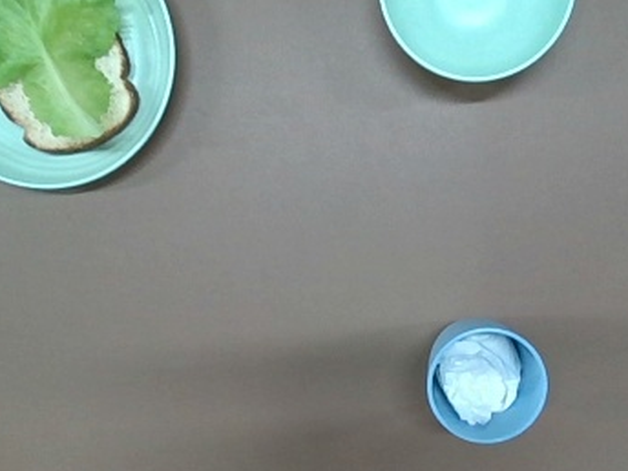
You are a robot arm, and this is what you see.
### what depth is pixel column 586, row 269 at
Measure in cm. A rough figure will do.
About 55cm from the camera.

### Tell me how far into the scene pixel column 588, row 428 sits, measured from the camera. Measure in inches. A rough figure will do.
Pixel column 588, row 428 sits about 22in away.

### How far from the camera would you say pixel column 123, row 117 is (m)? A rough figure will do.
Around 0.55m.

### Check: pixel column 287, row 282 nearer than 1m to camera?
Yes.

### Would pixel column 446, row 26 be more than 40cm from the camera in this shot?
Yes.

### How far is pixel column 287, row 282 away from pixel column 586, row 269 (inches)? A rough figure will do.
Roughly 9in.

